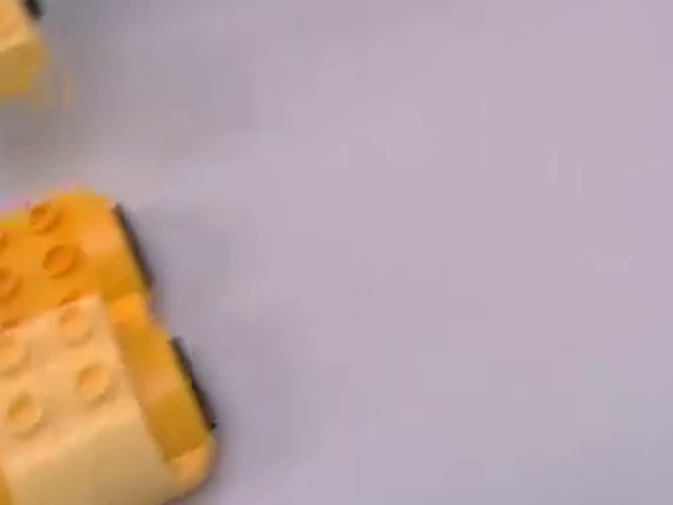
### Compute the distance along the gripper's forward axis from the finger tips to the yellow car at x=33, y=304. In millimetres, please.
101 mm.

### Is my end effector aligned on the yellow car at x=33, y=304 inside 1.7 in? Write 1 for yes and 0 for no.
0

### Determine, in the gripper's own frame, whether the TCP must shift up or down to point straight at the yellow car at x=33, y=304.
Down.

